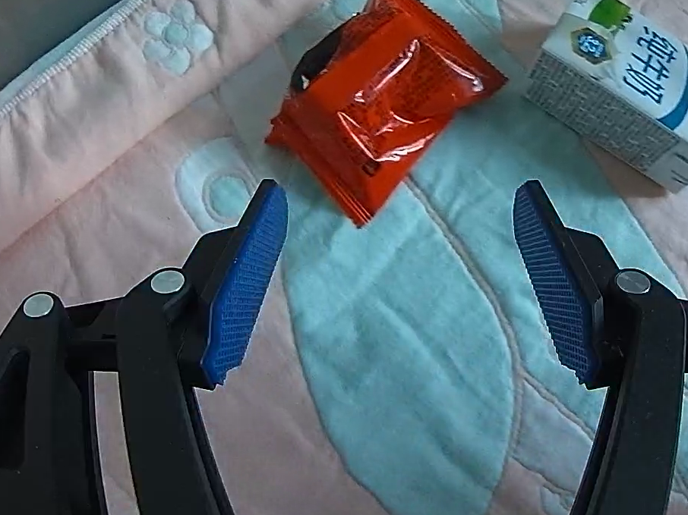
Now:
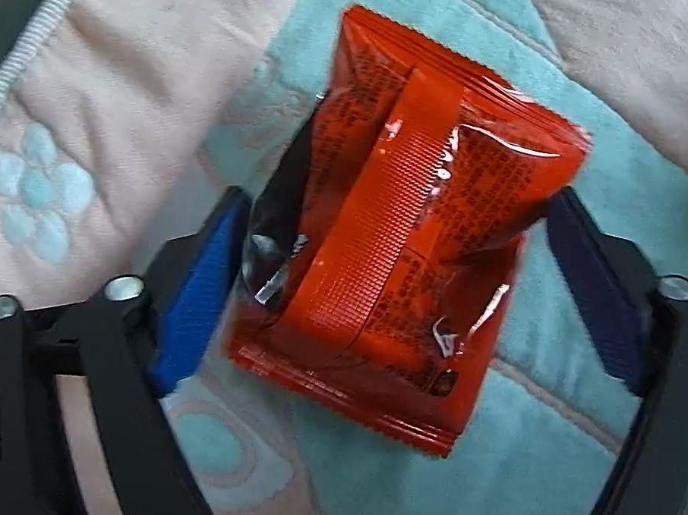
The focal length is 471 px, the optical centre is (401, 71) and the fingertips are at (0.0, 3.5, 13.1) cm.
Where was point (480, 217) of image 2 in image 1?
[418, 91]
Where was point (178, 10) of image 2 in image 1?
out of view
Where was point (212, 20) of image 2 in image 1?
out of view
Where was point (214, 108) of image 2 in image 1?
[294, 17]
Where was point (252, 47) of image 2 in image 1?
out of view
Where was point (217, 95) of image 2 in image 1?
[298, 10]
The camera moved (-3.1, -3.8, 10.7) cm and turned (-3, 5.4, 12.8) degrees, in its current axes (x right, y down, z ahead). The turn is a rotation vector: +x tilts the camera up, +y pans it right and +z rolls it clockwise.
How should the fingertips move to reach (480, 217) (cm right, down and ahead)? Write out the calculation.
Match in image 1: (418, 91)
Lens distortion: small
Without the rotation = (418, 91) rotated by (3, -5.4, -12.8) degrees = (375, 67)
Parallax in y = 67 - 217 = -150 px
Pixels from centre = 67 - 71 = -4 px
Depth = (focal length · move down - pixels from centre · move ahead) / parallax = (471 · (-3.8) - (-4) · 10.7) / (-150) = (-1789.8 - (-42.8)) / (-150) = -1747 / (-150) = 11.6 cm
Right of the camera ≈ 2.1 cm
Down from the camera ≈ 3.8 cm
Offset = (right, down, depth) - fingertips = (2.1, 3.8, 11.6) - (0.0, 3.5, 13.1) = (2.1, 0.3, -1.5) cm
Between the fingers? maybe
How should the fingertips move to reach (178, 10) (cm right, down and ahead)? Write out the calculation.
Match in image 1: out of view, so can't triangulate
Depth ≈ 14.4 cm
Right of the camera ≈ -7.5 cm
Down from the camera ≈ -2.0 cm
Offset = (right, down, depth) - fingertips = (-7.5, -2.0, 14.4) - (0.0, 3.5, 13.1) = (-7.5, -5.5, 1.3) cm
Between the fingers? no
